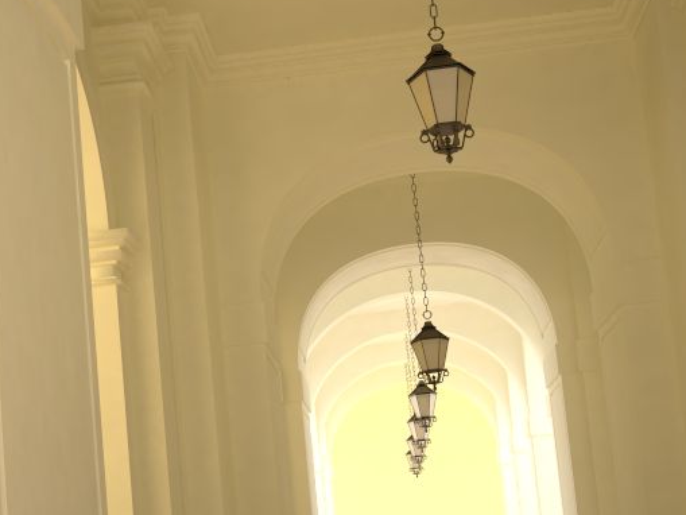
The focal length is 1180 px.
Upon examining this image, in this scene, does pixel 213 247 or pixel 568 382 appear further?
pixel 568 382

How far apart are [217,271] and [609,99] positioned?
4.37 m

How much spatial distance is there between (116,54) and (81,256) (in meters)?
6.38

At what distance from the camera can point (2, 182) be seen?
388 centimetres

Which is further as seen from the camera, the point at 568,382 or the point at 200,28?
the point at 568,382

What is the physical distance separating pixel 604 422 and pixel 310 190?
5722mm

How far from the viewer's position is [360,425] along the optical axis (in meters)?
38.4

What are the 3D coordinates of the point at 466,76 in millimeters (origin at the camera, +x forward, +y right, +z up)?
(8770, 881, 1273)

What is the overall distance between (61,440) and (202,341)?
6928 mm

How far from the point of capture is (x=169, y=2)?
11397 millimetres

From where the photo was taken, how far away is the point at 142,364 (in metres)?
10.3

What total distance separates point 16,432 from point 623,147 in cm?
967

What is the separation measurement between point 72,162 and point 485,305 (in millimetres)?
17685

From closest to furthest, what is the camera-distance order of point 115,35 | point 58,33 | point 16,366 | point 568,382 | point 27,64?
point 16,366 < point 27,64 < point 58,33 < point 115,35 < point 568,382

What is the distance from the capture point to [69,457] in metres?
4.22

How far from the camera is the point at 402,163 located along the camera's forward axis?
13.5 meters

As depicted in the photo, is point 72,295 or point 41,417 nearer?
point 41,417

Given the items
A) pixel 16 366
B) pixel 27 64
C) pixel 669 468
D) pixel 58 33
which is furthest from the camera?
pixel 669 468

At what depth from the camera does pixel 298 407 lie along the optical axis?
53.8ft

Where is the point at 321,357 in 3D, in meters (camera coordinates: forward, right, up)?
(25.73, -0.47, -2.20)

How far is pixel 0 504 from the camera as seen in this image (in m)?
3.41

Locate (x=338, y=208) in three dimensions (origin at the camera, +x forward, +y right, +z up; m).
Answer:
(17.06, -0.06, 0.67)

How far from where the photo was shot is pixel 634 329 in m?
11.9
